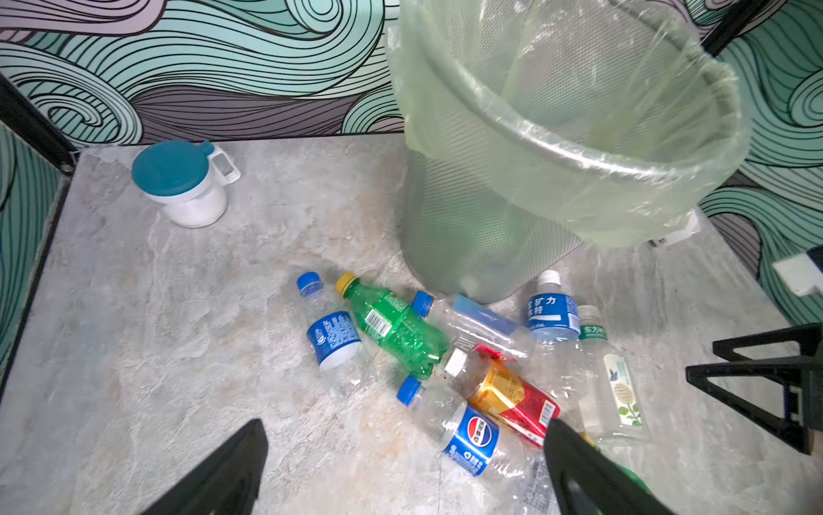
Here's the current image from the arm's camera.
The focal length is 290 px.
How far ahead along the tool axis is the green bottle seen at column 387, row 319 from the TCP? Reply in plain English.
Still 22.0 centimetres.
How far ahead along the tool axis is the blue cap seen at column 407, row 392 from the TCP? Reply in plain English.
Still 17.4 centimetres.
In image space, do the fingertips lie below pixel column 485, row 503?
No.
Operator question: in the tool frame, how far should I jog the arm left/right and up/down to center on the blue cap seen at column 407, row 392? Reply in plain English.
Shift 0.5 centimetres right and 18.3 centimetres down.
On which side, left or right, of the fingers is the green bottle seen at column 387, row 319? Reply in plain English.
Left, judging by the image.
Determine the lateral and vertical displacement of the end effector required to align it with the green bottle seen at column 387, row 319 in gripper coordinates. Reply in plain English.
Move 1.8 centimetres left and 12.1 centimetres down.
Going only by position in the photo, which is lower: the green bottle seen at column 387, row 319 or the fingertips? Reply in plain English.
In the photo, the fingertips appear lower than the green bottle seen at column 387, row 319.
